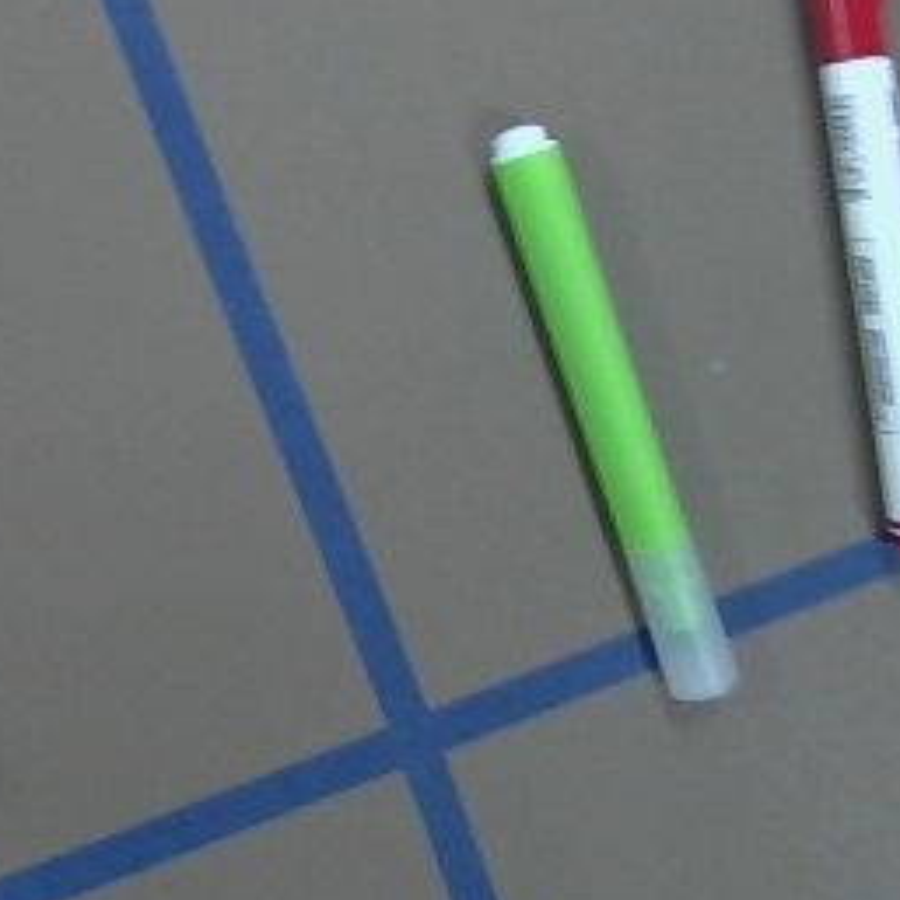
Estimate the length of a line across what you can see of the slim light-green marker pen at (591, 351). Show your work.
Actual span ≈ 13.5 cm
Endpoints: (515, 127), (709, 697)
Span in the image = √((709 − 515)² + (697 − 127)²) = 602 px
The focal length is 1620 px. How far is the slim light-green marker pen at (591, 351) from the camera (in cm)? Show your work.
Depth = focal length × actual span ÷ span in the image = 1620 × 13.5 ÷ 602 = 36.3 cm
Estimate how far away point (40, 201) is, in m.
0.36
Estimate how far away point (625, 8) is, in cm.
37.6
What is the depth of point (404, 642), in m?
0.37
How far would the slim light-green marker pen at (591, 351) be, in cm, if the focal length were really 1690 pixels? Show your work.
Depth = focal length × actual span ÷ span in the image = 1690 × 13.5 ÷ 602 = 37.9 cm
